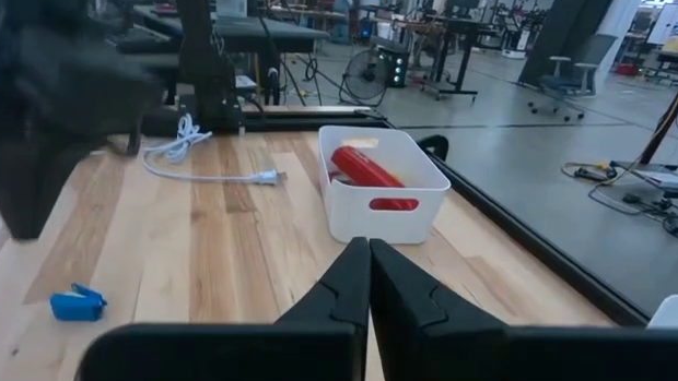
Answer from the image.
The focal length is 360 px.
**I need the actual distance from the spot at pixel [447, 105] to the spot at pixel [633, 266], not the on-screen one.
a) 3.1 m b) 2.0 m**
a) 3.1 m

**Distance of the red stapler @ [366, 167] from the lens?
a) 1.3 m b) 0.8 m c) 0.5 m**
c) 0.5 m

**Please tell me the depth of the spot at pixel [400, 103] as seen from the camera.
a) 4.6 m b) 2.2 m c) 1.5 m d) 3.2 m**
a) 4.6 m

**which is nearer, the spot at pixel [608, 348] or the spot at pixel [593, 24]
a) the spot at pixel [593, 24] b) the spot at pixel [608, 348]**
b) the spot at pixel [608, 348]

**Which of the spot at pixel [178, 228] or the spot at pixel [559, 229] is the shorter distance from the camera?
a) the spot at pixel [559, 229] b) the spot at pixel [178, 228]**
b) the spot at pixel [178, 228]

